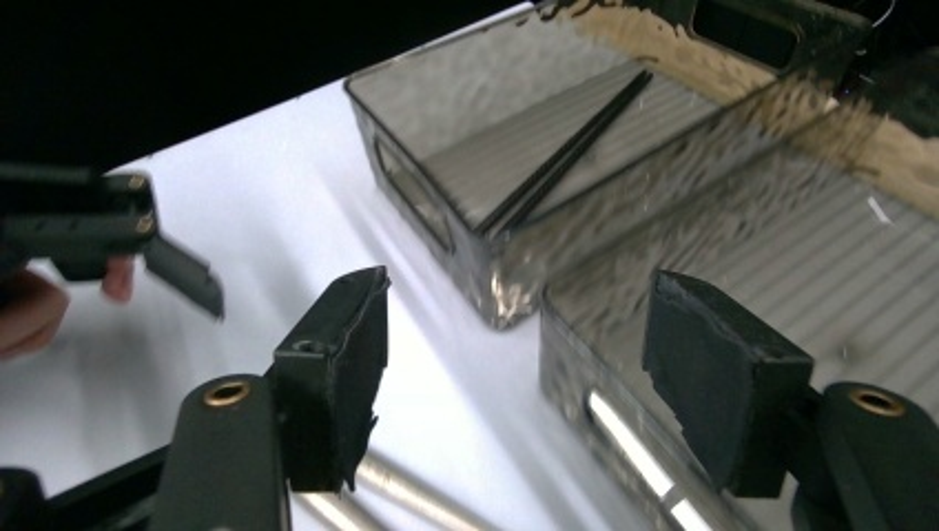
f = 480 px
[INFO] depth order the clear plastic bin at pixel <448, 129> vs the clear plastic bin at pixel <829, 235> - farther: clear plastic bin at pixel <448, 129>
